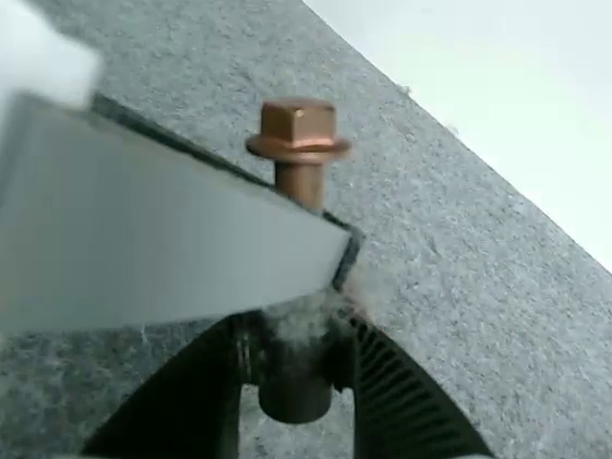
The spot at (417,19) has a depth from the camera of 459 mm.
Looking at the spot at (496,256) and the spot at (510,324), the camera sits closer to the spot at (510,324).
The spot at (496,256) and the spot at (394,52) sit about 235 mm from each other.
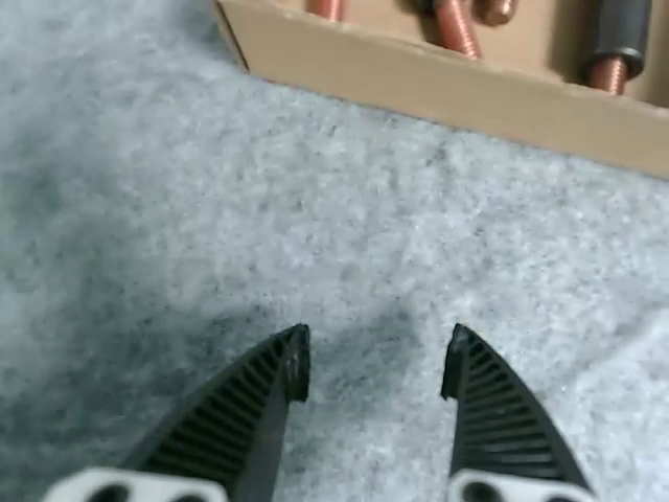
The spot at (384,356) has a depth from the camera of 134 mm.
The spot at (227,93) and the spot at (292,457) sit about 111 mm from each other.
